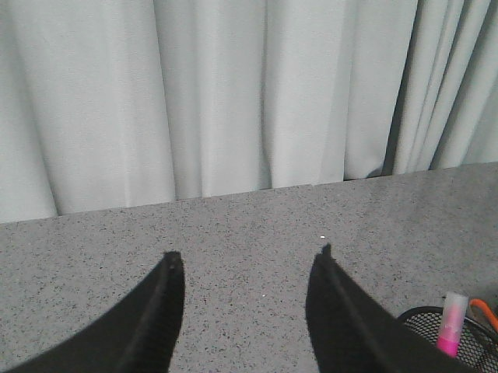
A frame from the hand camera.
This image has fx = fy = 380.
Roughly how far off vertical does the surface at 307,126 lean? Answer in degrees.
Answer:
2
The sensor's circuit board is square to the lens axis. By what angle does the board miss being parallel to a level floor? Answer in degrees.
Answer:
57
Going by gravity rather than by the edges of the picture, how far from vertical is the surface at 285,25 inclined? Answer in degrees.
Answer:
0
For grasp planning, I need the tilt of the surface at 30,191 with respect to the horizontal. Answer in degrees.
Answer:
88
